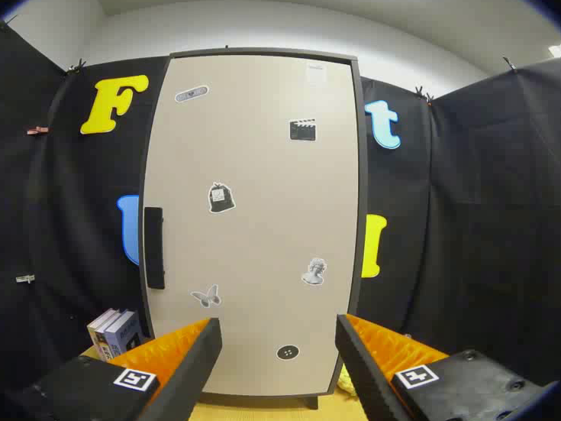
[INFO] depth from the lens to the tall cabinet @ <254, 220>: 39.1 centimeters
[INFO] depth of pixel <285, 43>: 108.6 centimeters
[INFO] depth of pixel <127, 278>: 82.7 centimeters
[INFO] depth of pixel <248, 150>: 38.9 centimeters
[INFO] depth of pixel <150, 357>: 8.7 centimeters
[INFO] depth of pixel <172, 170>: 38.0 centimeters
